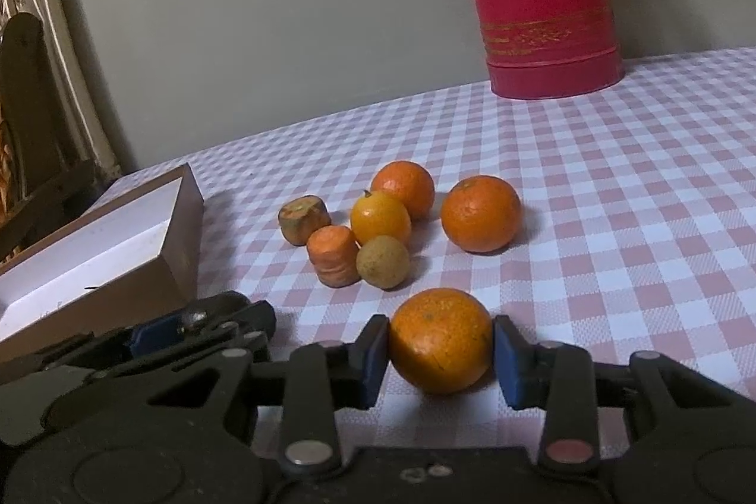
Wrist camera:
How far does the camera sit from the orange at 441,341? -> 0.126 metres
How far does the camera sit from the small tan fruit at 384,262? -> 0.207 metres
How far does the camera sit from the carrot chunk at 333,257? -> 0.223 metres
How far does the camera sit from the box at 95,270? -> 0.329 metres
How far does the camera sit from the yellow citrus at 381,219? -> 0.227 metres
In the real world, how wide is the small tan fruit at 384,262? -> 0.027 metres
